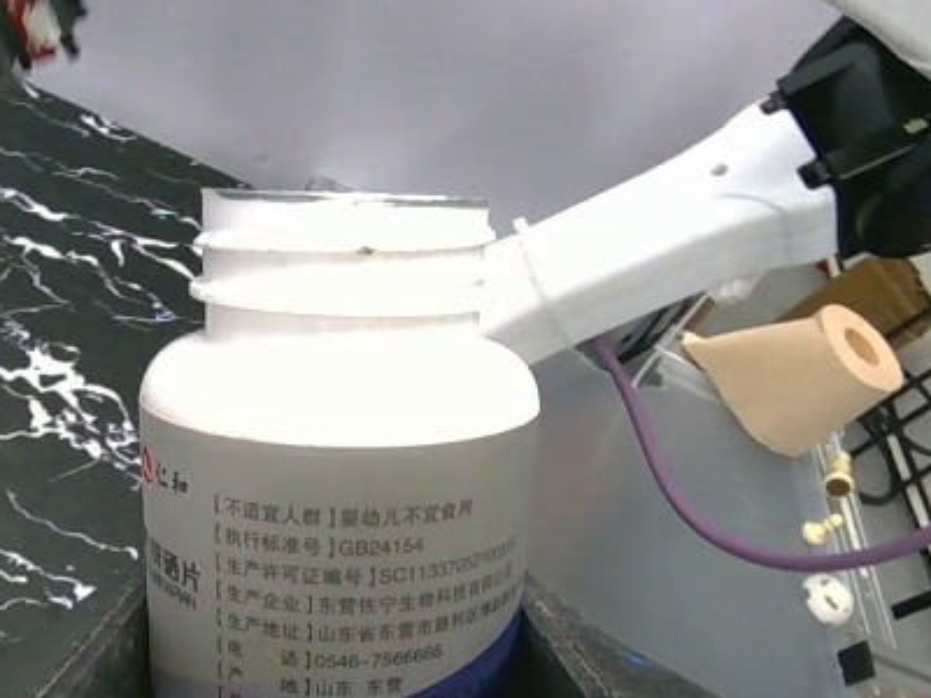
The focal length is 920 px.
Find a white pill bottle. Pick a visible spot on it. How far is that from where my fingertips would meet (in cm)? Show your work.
Where the fingertips would meet: at (332, 582), depth ≈ 14.9 cm
White pill bottle: at (343, 433), depth ≈ 9.5 cm
Forward = object depth - fingertip depth = 9.5 - 14.9 = -5.4 cm
Right of the fingertips ≈ 0.2 cm
Down from the fingertips ≈ -2.2 cm
Distance = sqrt(forward^2 + right^2 + down^2) = sqrt((-5.4)^2 + 0.2^2 + (-2.2)^2) = 5.8 cm
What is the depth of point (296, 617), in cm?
10.1
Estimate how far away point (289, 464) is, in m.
0.10
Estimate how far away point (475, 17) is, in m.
0.63
